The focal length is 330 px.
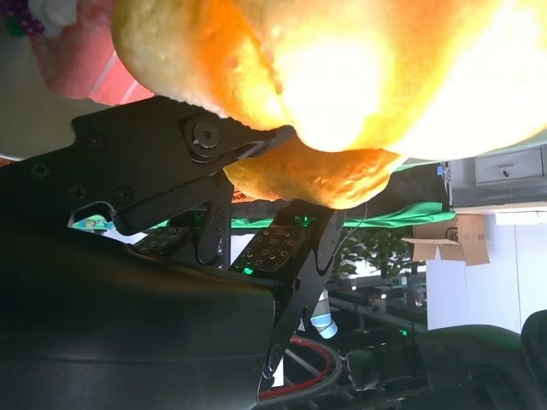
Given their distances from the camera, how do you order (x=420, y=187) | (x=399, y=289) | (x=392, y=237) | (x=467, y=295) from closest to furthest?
(x=420, y=187) < (x=467, y=295) < (x=392, y=237) < (x=399, y=289)

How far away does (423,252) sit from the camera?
7.370 feet

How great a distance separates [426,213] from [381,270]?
3.34 meters

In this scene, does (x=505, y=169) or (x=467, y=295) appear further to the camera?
(x=467, y=295)

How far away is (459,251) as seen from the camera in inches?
80.41

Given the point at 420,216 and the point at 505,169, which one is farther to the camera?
the point at 505,169

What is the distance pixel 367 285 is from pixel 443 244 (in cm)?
364.6

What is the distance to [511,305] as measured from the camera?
76.21 inches

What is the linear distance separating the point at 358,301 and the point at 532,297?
399.1 cm

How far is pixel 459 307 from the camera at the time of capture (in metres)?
2.27

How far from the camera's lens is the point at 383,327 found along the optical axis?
5515 millimetres

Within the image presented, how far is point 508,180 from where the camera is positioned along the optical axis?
1717mm

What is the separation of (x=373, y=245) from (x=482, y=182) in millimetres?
2350

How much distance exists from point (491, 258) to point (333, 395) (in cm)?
303.2

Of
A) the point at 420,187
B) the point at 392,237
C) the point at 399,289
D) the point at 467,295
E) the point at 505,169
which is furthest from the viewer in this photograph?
the point at 399,289

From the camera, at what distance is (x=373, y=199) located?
1.05m

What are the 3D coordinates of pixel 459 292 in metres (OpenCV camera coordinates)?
(1.248, 0.608, 2.264)

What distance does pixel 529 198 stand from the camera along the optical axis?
1.66 m

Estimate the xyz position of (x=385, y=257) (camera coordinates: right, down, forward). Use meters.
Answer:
(1.338, 0.666, 4.141)

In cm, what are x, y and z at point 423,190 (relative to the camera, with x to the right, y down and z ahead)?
(47.8, -4.4, 108.7)

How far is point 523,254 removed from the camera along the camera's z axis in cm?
185.9

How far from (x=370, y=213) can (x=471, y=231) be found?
129.4cm
